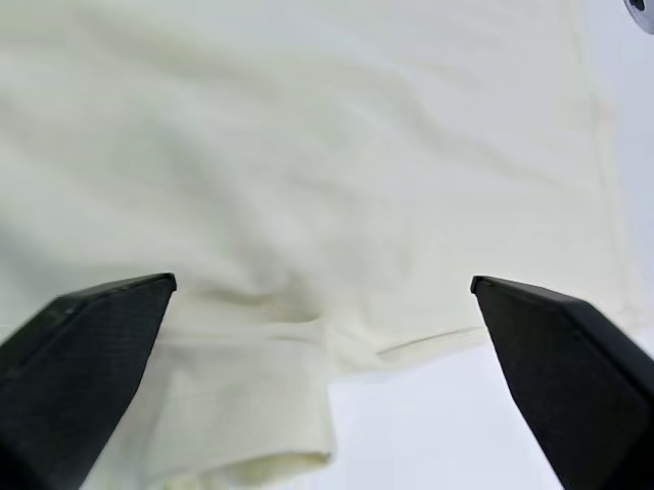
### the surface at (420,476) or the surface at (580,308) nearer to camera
surface at (580,308)

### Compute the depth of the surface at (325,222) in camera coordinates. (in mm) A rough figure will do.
136

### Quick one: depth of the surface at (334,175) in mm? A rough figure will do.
141

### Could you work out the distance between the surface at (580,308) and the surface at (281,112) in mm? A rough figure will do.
127

